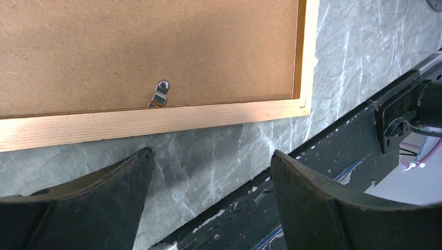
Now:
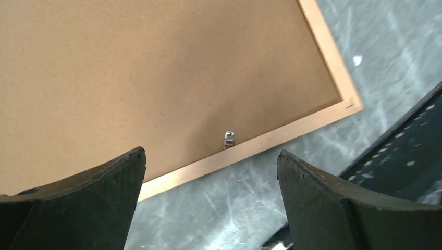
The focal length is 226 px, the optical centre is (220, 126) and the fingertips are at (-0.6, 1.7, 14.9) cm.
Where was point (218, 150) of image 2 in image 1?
[139, 105]
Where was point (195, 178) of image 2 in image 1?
[80, 142]
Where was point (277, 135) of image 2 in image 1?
[227, 112]
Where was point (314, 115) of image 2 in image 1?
[270, 103]
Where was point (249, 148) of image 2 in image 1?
[186, 117]
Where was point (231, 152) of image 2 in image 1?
[158, 115]
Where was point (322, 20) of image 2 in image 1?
out of view
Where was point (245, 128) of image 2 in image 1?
[188, 86]
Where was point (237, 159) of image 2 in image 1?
[164, 129]
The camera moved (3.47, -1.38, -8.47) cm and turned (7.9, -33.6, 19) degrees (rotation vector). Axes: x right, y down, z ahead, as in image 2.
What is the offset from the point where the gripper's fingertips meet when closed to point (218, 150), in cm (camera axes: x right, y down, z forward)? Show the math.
Same point in image 1: (139, 105)
Lens distortion: small
Corrected for the turn = (139, 105) rotated by (-7.9, 33.6, -19) degrees = (277, 141)
Parallax in x = 277 - 218 = 59 px
Pixels from centre = 277 - 220 = 57 px
Depth = (focal length · move right - pixels from centre · move ahead) / parallax = (226 · 3.47 - 57 · (-8.47)) / 59 = (784.22 - (-482.79)) / 59 = 1267.01 / 59 = 21.5 cm
Right of the camera = (x - centre x) · depth / focal length = (218 - 220) · 21.5 / 226 = -0.2 cm
Down from the camera = (y - centre y) · depth / focal length = (150 - 126) · 21.5 / 226 = 2.3 cm
From the fingertips = (right, down, depth) - fingertips = (-0.2, 2.3, 21.5) - (-0.6, 1.7, 14.9) = (0.4, 0.6, 6.6) cm
Would the fingertips close on that exact spot? no
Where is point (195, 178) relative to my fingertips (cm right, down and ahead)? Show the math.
Same point in image 1: (80, 142)
Lens distortion: small
Corrected for the turn = (80, 142) rotated by (-7.9, 33.6, -19) degrees = (240, 189)
Parallax in x = 240 - 195 = 45 px
Pixels from centre = 240 - 220 = 20 px
Depth = (focal length · move right - pixels from centre · move ahead) / parallax = (226 · 3.47 - 20 · (-8.47)) / 45 = (784.22 - (-169.4)) / 45 = 953.62 / 45 = 21.2 cm
Right of the camera = (x - centre x) · depth / focal length = (195 - 220) · 21.2 / 226 = -2.3 cm
Down from the camera = (y - centre y) · depth / focal length = (178 - 126) · 21.2 / 226 = 4.9 cm
From the fingertips = (right, down, depth) - fingertips = (-2.3, 4.9, 21.2) - (-0.6, 1.7, 14.9) = (-1.7, 3.2, 6.3) cm
Would the fingertips close on that exact spot? no
